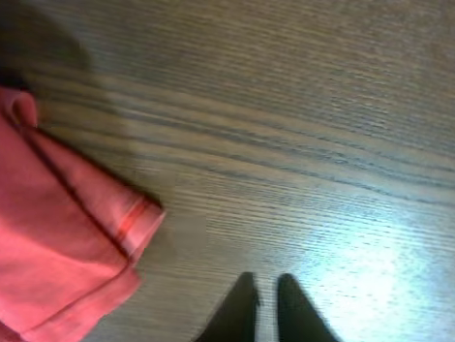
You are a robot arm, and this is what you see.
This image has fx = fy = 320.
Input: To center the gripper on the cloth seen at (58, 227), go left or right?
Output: left
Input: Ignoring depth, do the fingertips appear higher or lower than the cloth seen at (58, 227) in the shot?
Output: lower
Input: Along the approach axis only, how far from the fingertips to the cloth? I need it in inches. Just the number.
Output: 2.0
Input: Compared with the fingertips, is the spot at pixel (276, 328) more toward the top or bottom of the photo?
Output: bottom
